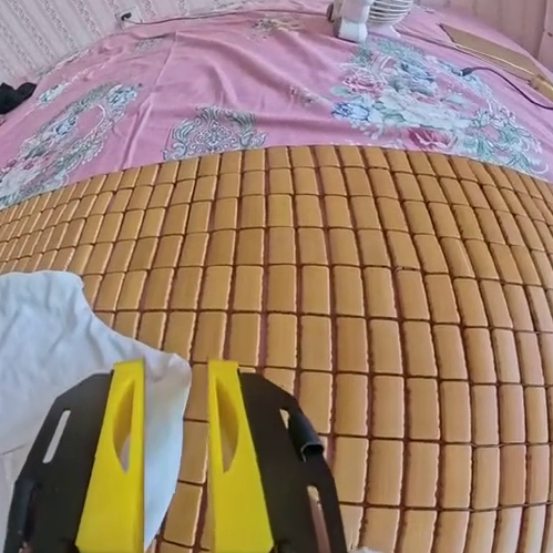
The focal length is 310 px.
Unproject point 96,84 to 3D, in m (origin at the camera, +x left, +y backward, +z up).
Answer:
(0.357, -0.581, 0.469)

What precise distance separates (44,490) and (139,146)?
1.307 feet

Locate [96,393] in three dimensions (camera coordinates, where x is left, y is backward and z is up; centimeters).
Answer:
(5.4, -7.8, -3.4)

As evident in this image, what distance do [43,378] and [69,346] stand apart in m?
0.04

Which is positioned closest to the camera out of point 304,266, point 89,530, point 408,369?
point 89,530

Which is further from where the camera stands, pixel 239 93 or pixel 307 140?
pixel 239 93

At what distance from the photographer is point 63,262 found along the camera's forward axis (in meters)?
0.25

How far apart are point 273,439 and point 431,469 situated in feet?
0.44

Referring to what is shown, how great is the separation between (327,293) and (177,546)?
187mm

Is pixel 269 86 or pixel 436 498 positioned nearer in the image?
pixel 436 498

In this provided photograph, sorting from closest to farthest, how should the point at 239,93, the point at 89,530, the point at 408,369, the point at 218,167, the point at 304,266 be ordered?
the point at 89,530, the point at 408,369, the point at 304,266, the point at 218,167, the point at 239,93

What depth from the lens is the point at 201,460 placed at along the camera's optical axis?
0.15 m

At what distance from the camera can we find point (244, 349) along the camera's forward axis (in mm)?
196

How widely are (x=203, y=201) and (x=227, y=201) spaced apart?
2.4 centimetres

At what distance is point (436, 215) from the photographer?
26.0 cm

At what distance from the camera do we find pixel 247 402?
8.9 cm

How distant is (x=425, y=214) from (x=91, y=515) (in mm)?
292

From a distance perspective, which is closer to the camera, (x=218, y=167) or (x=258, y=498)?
(x=258, y=498)

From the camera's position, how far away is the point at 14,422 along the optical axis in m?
0.16

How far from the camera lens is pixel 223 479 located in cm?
6.2

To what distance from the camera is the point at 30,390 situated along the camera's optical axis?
0.18 m

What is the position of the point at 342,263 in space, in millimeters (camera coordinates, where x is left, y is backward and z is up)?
(-48, -232, 11)

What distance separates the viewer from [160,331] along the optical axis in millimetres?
205
